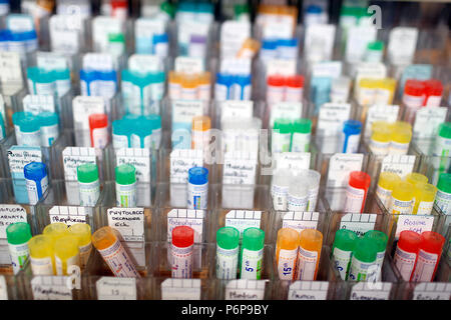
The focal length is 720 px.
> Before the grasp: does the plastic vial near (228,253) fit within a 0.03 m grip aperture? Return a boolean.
True
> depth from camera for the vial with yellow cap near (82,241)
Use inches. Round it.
21 in
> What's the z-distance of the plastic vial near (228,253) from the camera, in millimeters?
521 mm
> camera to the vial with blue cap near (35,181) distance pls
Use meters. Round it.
0.57 m
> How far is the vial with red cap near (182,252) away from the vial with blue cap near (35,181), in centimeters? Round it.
14 cm
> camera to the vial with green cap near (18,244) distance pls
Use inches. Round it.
20 in
